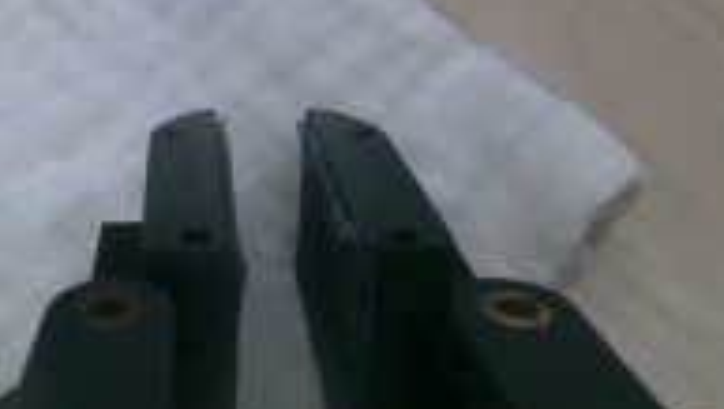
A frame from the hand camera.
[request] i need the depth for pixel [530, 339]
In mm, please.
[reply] I'd estimate 69 millimeters.
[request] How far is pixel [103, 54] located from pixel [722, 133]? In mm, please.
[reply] That's roughly 89 millimeters.
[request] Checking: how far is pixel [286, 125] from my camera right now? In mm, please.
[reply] It's roughly 107 millimeters from the lens.
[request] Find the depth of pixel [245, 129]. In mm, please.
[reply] Maybe 107 millimeters.
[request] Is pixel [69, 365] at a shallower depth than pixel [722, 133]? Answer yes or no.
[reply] yes
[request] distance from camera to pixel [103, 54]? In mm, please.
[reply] Roughly 118 millimeters.
